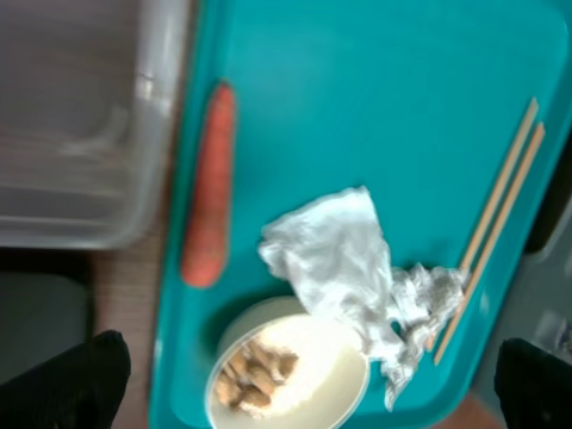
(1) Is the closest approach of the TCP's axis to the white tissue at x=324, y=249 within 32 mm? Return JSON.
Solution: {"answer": false}
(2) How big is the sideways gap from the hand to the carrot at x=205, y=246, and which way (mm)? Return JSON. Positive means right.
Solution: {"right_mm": -66}
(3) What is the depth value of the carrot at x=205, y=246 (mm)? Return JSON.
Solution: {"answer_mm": 239}
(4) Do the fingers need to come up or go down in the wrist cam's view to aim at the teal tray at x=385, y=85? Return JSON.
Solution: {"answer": "up"}
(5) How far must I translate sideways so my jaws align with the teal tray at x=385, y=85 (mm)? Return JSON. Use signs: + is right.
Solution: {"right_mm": 51}
